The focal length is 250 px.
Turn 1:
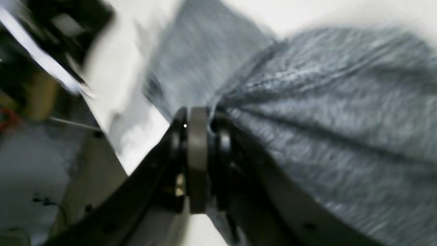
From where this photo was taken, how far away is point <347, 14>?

Roughly 7.7 inches from the viewpoint.

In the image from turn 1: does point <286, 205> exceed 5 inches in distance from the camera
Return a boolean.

false

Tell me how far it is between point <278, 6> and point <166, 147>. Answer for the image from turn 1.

My estimate is 7.8 inches.

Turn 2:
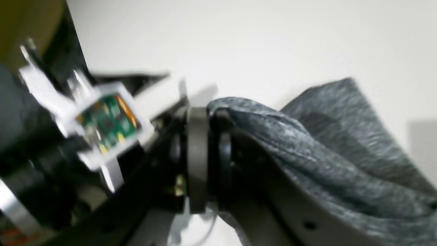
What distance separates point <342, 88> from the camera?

8.8 inches from the camera.

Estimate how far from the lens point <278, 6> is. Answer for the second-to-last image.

9.1 inches or so.

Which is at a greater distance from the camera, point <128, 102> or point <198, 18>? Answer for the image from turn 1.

Point <128, 102> is the farther one.

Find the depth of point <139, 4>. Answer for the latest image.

Around 15.9 inches.

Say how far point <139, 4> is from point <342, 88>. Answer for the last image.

It's about 13.3 inches.

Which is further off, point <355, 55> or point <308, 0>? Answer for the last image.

Point <308, 0> is deeper.

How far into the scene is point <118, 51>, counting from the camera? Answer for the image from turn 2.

The camera is 15.3 inches from point <118, 51>.

